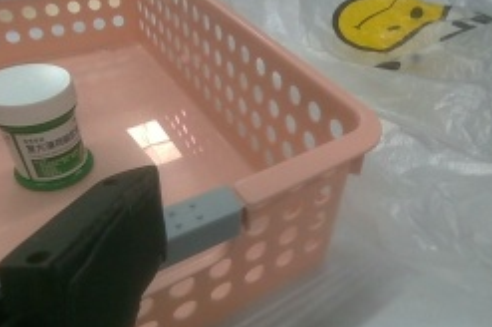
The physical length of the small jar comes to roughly 6.4 centimetres.
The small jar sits 20.2 centimetres from the camera.
